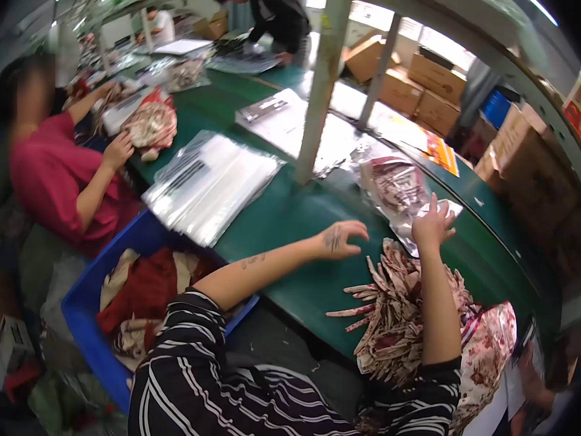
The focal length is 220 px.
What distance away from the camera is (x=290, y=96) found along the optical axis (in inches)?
33.60

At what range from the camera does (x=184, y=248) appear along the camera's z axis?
83.3 cm

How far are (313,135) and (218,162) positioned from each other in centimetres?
29.7

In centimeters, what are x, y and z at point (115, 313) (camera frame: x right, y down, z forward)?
(-58.6, 32.2, 53.1)

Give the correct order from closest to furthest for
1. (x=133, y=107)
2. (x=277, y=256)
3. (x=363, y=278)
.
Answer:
1. (x=277, y=256)
2. (x=363, y=278)
3. (x=133, y=107)

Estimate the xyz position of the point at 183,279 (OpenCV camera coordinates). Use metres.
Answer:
(-0.384, 0.221, 0.718)

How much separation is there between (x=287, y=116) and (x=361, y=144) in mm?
302

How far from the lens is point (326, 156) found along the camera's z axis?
0.744m

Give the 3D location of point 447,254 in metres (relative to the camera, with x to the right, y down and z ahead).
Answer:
(0.558, 0.125, 0.640)

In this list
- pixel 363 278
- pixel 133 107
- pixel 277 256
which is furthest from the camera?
pixel 133 107

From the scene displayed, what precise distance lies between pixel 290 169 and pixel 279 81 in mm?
773

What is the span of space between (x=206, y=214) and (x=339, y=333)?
44.1 centimetres

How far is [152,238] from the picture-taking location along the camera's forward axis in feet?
2.587

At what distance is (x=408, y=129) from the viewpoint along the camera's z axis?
900 mm

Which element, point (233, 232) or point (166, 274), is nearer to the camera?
point (233, 232)

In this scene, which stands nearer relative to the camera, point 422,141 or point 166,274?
point 166,274

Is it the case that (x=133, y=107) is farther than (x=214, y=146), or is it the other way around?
(x=133, y=107)

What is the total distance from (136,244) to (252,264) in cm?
64.1

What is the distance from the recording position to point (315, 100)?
16.74 inches

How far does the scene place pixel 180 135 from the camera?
77.3 cm

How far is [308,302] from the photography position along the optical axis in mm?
506

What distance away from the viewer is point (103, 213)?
0.557m

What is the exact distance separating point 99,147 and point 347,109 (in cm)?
126.8
